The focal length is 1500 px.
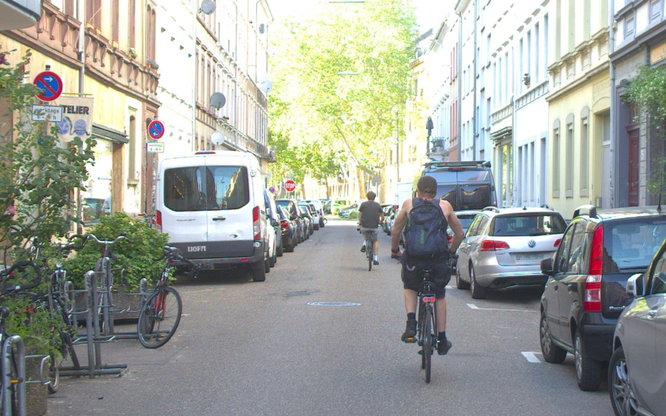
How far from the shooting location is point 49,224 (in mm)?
10574

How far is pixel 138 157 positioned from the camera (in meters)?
40.5

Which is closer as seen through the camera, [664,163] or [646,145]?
[664,163]

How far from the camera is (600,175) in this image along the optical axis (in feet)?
123

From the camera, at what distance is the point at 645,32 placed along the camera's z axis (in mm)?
31065

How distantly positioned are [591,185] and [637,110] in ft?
20.6

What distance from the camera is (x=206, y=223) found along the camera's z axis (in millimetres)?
28114

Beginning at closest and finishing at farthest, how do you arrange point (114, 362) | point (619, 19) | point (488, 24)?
point (114, 362), point (619, 19), point (488, 24)

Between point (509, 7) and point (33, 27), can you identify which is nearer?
point (33, 27)

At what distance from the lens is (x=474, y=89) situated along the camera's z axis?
7821cm

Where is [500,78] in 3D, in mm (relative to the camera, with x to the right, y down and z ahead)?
(7119, -5461, 64018)

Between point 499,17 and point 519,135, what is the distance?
1003 cm

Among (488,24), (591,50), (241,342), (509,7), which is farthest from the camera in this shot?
(488,24)

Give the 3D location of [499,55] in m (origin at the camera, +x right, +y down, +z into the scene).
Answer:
(7.12, -6.48, 64.27)

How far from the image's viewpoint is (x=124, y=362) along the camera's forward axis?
14.5m

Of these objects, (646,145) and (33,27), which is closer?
(33,27)

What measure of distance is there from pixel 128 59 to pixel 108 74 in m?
3.28

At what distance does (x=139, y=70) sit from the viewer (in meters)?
40.8

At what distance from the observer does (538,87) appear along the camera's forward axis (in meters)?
50.3

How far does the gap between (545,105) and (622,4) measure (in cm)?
1329

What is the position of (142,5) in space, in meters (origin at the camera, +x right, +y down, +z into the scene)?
(-5.21, -5.52, 41.37)

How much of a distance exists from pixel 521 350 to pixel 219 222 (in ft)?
42.2

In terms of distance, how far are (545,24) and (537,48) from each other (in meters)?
2.39
